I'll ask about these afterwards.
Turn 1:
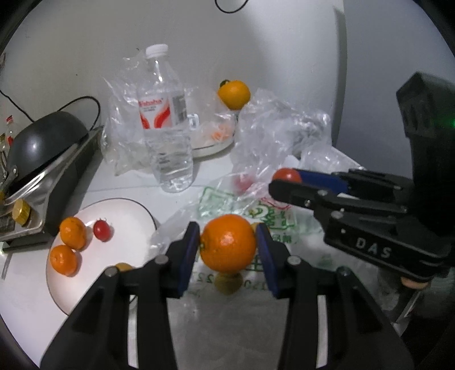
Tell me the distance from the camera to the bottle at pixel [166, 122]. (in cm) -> 20.6 centimetres
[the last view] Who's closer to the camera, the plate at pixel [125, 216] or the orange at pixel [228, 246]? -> the orange
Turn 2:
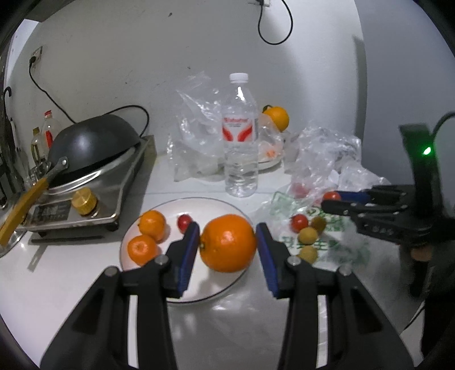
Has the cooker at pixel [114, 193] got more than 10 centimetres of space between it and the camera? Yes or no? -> yes
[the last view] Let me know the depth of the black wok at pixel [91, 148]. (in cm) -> 28.6 centimetres
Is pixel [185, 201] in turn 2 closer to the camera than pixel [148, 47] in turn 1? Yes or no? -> yes
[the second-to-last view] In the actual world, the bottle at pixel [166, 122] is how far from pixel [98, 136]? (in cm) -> 39.3 centimetres
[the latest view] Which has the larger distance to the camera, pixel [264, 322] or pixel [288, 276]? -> pixel [264, 322]
